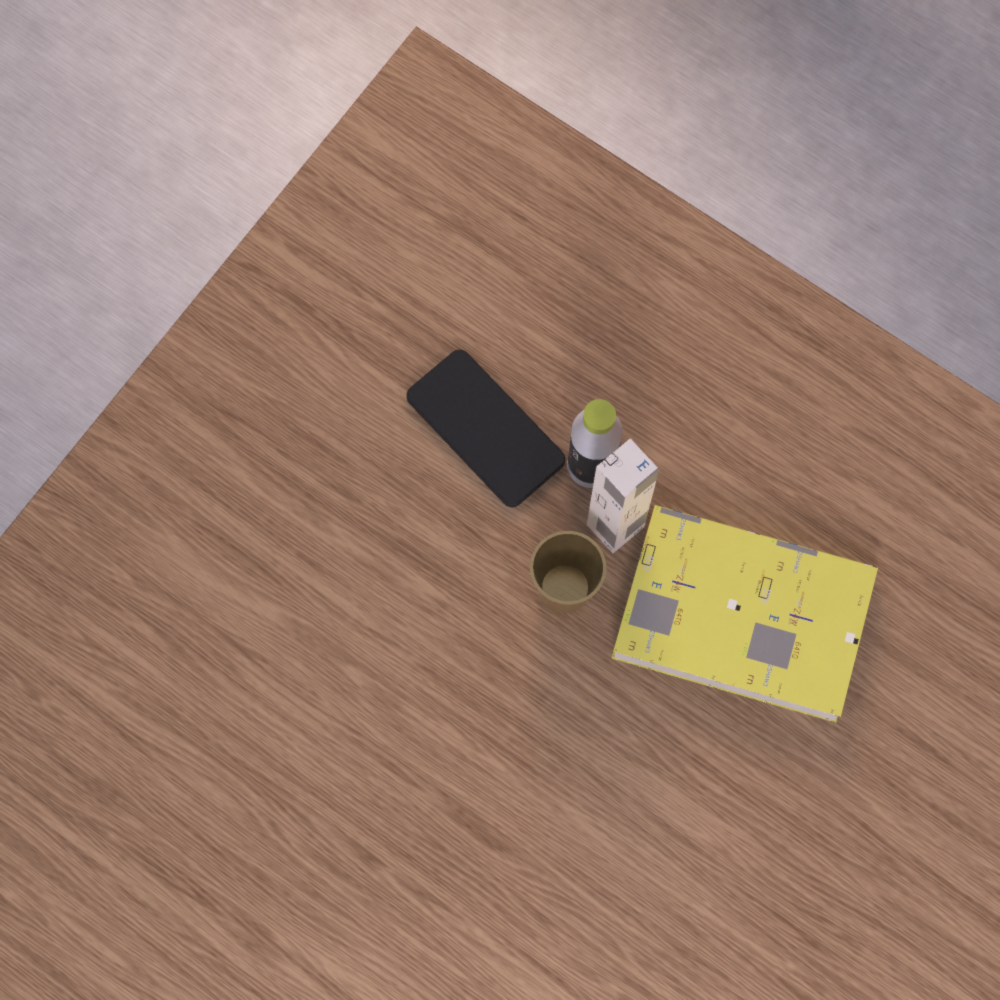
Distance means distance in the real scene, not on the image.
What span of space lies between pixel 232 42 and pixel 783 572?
1511mm

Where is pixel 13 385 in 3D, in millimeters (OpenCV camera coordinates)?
(-674, -159, 3140)

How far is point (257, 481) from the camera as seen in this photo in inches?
86.89

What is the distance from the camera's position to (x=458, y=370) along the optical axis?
7.332ft

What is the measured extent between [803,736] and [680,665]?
13.5 cm

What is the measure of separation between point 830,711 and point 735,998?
27.8 centimetres

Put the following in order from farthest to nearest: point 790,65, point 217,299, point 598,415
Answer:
point 790,65
point 217,299
point 598,415

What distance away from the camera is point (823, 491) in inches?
87.05

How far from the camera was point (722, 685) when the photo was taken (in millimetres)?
2141

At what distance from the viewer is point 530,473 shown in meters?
2.204

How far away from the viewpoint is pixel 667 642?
2.136 meters

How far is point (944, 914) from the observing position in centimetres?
209.1

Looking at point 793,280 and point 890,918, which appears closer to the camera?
point 890,918

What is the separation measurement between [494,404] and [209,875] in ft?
1.738

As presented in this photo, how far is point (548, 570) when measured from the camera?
7.141ft

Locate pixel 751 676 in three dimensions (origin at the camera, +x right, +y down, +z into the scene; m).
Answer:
(0.236, 0.166, 2.127)

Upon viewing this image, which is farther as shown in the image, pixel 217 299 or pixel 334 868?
pixel 217 299
